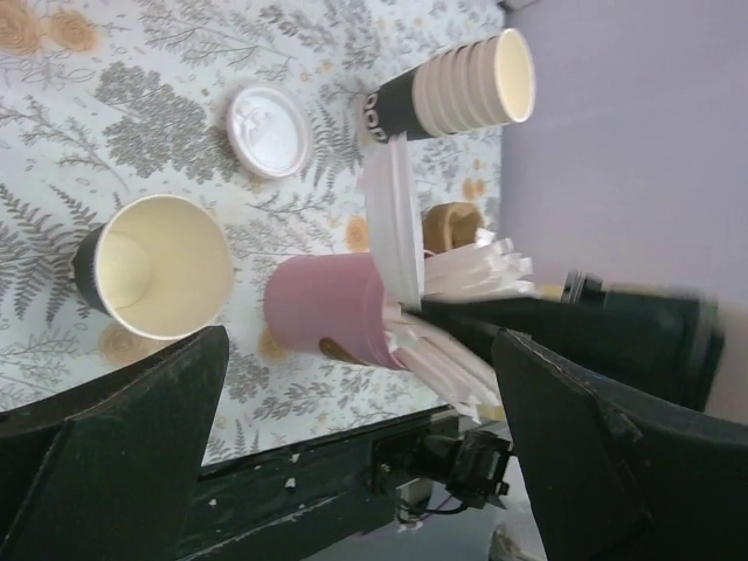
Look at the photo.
Input: If the dark paper cup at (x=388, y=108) tows the round white lid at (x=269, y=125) behind it, which way is the pair heading in the image, left or right?
Output: Right.
Input: Suppose the dark paper cup stays put and the round white lid gets nudged toward it. Seen from the camera, does the round white lid slide right or left?
Output: Right.
